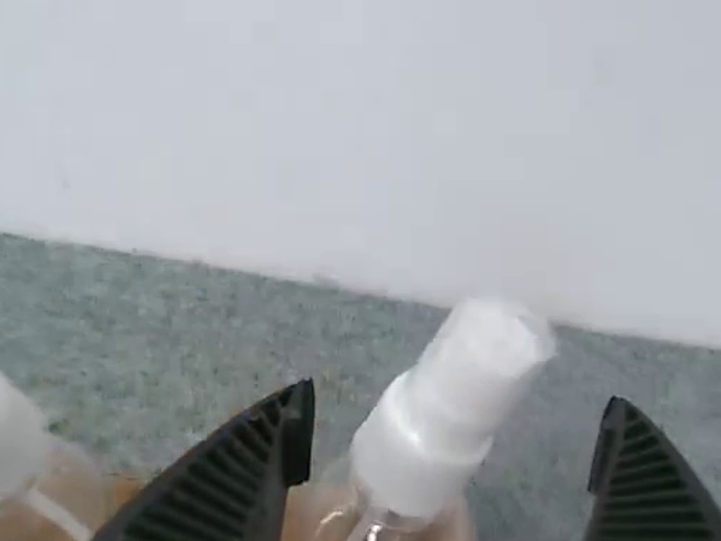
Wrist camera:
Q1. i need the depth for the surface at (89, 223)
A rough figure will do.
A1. Looks like 330 mm.

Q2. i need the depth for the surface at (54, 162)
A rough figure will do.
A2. Looks like 310 mm.

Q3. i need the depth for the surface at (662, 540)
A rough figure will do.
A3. Looks like 91 mm.

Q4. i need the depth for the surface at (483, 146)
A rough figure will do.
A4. Looks like 282 mm.

